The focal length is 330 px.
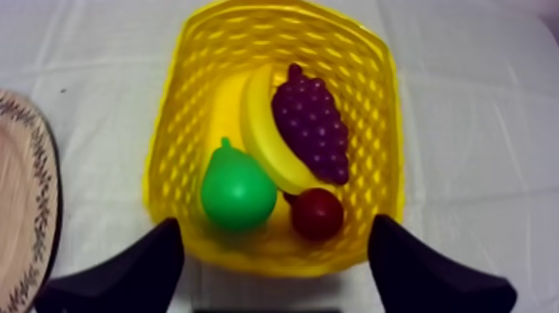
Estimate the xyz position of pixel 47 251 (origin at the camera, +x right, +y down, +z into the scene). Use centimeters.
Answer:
(-23.3, 9.1, 23.9)

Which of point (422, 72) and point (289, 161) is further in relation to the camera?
point (422, 72)

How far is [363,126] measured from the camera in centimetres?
29.5

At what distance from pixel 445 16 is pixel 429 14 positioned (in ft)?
0.11

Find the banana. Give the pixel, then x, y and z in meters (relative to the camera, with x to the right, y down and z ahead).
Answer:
(262,137), at (-0.024, -0.018, 0.294)

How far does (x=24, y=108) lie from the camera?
0.917 feet

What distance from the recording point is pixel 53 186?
0.26 metres

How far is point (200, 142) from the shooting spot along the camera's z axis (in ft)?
0.95

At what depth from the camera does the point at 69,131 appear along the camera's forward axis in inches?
11.48

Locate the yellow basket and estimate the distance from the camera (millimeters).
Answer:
(179, 125), 244 millimeters

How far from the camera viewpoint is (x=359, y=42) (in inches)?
10.86

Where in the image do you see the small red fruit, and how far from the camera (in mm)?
(318, 212), 252 mm

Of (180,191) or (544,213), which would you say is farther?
(544,213)

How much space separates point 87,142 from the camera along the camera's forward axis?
0.29 metres

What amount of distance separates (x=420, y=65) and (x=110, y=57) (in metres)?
0.39

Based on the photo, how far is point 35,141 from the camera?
0.892 feet

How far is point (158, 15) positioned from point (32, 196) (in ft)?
0.85

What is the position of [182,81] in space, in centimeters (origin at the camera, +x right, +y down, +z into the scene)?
(-8.5, -6.1, 24.4)

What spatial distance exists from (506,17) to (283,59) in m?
0.48
